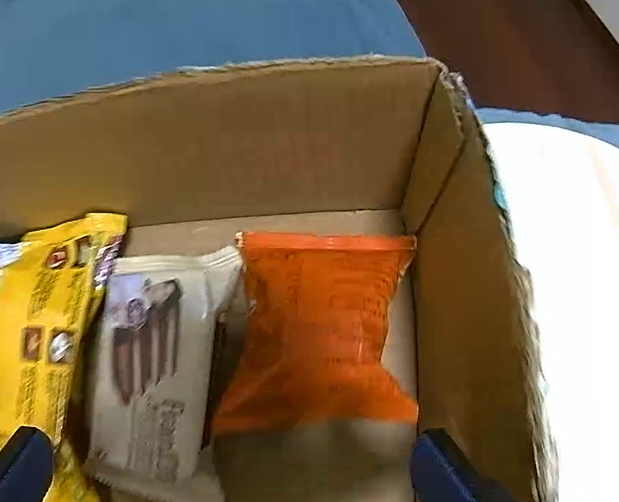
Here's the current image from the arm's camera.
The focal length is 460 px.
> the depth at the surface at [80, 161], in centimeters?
About 20.0cm.
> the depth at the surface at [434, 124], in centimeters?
About 18.1cm.
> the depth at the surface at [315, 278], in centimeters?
About 21.7cm.
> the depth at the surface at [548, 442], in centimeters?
About 11.6cm.
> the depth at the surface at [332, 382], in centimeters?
About 19.6cm.
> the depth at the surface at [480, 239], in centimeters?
About 15.5cm.
